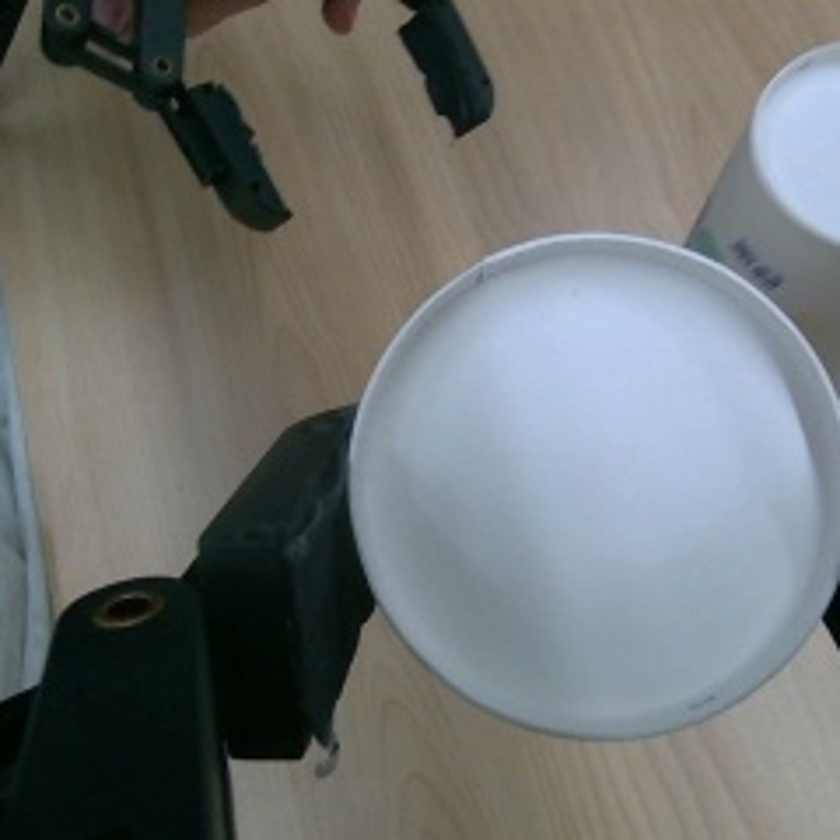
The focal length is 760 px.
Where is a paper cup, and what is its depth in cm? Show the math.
Pixel: (603, 463)
Edges: (425, 310), (779, 664)
Apparent span = √((779 − 425)² + (664 − 310)²) = 501 px
Real span ≈ 5.5 cm
Distance from the camera = focal length × real span ÷ apparent span = 760 × 5.5 ÷ 501 = 8.3 cm
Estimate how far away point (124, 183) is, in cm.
38.3
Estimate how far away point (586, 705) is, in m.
0.081
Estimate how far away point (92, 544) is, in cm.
33.2
